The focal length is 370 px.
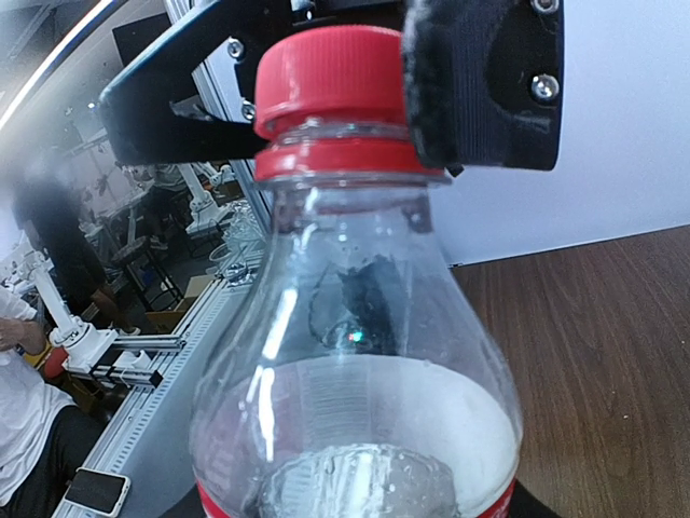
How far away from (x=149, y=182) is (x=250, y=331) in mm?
3572

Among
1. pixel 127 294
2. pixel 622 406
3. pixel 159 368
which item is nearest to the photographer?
pixel 622 406

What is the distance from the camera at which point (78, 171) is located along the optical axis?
2.563m

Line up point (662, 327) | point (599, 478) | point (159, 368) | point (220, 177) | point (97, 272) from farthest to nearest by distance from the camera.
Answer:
point (97, 272) → point (220, 177) → point (159, 368) → point (662, 327) → point (599, 478)

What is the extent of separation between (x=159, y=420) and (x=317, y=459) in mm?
673

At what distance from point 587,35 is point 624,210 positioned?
13.59 inches

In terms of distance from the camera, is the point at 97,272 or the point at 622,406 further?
the point at 97,272

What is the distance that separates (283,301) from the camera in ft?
0.197

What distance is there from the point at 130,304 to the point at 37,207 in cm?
113.9

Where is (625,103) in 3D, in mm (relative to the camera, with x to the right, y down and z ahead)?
(488, -272, 481)

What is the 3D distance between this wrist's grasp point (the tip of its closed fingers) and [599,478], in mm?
365

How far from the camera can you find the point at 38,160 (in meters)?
2.254

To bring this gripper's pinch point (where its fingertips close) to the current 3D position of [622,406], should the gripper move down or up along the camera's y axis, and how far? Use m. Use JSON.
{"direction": "down", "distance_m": 0.123}

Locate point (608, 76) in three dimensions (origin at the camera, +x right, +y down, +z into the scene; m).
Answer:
(0.443, -0.310, 0.466)

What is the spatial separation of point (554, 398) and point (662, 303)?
244 millimetres

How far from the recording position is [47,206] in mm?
2074

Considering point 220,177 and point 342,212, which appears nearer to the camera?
point 342,212

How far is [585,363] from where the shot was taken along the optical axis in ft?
1.313

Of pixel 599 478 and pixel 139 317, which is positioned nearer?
pixel 599 478

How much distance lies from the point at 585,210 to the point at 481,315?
0.310 m

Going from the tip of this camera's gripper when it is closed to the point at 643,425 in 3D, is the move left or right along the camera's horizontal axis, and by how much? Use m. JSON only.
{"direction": "right", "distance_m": 0.333}

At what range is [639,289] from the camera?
453 mm

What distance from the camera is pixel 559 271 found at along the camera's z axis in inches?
22.28

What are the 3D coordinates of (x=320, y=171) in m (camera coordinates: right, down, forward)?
(-0.005, -0.013, 0.056)

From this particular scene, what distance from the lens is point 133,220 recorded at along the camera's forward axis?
9.636ft

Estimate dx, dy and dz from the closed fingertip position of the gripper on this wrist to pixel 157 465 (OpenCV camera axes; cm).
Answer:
(-31.4, 28.4, 37.9)

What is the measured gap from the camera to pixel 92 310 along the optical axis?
2376 millimetres
